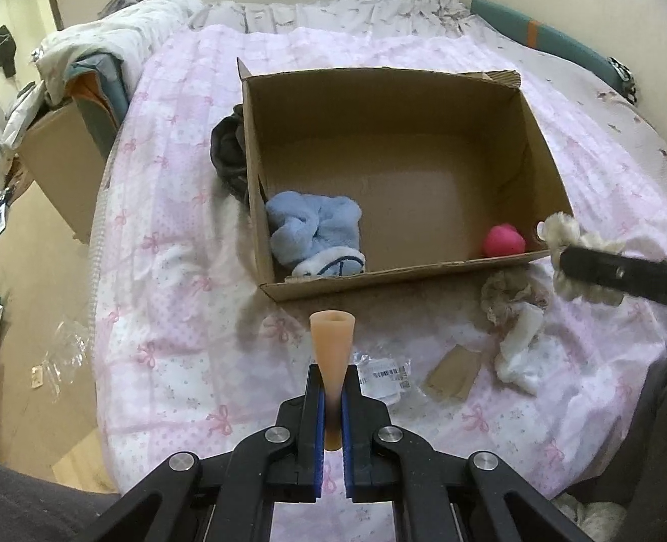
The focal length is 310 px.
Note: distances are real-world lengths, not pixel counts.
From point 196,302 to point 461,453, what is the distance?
0.261 m

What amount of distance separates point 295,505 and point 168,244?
27.5 cm

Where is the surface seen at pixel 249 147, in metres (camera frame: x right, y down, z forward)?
(-0.062, -0.093, 0.213)

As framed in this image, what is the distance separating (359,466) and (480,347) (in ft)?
0.731

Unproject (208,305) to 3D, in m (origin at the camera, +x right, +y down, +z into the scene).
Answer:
(-0.113, 0.030, 0.263)

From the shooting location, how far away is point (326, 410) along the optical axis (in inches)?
3.83

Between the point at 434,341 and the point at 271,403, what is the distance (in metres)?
0.145

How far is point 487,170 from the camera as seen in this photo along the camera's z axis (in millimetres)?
340

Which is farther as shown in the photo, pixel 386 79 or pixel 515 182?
pixel 515 182

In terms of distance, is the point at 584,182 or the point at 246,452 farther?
the point at 584,182

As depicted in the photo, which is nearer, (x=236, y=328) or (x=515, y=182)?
(x=236, y=328)

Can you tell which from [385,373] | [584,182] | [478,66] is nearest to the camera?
[385,373]

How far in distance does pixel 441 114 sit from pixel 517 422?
32.2 centimetres

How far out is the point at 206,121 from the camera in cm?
44.5

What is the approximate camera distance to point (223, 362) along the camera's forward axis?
236 mm

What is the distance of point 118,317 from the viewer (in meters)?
0.274

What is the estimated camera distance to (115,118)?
397mm

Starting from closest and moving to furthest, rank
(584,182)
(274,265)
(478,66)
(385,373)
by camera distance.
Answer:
1. (385,373)
2. (274,265)
3. (584,182)
4. (478,66)

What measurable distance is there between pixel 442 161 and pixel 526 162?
0.332ft

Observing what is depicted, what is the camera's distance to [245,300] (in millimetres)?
267

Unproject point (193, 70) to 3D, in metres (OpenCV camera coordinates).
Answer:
(-0.285, -0.418, 0.496)

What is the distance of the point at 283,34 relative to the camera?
2.398 ft

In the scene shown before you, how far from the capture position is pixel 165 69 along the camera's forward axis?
0.465m
